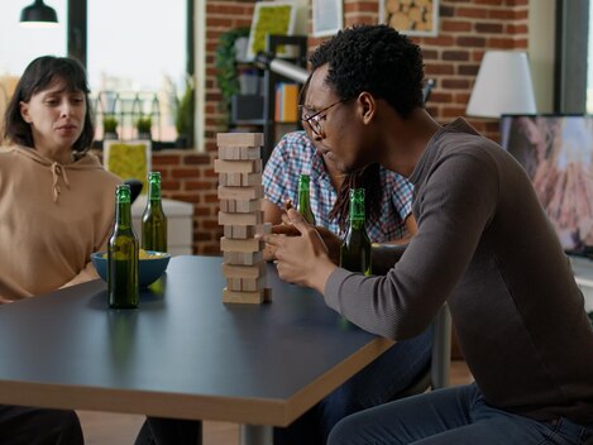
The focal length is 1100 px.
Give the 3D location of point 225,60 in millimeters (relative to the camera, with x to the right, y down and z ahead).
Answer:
(-428, -982, 6644)

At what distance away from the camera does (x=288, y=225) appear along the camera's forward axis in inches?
87.2

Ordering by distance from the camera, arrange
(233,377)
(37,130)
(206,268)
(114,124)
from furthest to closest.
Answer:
(114,124) > (37,130) > (206,268) > (233,377)

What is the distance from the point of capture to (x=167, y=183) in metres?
6.69

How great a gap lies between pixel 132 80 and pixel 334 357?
5331mm

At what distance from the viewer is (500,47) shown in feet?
18.6

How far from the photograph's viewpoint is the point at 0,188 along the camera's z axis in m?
3.01

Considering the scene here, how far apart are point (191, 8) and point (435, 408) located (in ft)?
17.1

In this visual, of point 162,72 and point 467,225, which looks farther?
point 162,72

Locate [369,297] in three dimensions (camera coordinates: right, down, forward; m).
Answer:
(0.12, 0.12, 1.78)

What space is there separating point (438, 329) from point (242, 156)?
2.71ft

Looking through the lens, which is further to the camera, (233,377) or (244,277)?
(244,277)

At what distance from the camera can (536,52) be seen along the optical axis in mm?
5670

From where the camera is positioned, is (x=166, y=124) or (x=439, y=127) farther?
(x=166, y=124)

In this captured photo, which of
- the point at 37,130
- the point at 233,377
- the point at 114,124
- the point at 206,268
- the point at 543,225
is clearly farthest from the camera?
the point at 114,124

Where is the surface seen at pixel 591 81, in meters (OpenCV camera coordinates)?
(1.51, -0.73, 5.59)

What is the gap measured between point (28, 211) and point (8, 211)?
5 cm

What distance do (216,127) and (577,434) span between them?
5.22m

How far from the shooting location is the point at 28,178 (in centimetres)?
304

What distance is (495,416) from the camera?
1878 millimetres

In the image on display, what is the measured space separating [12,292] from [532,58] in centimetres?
355

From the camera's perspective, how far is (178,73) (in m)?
6.91

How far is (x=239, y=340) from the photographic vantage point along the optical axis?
178cm
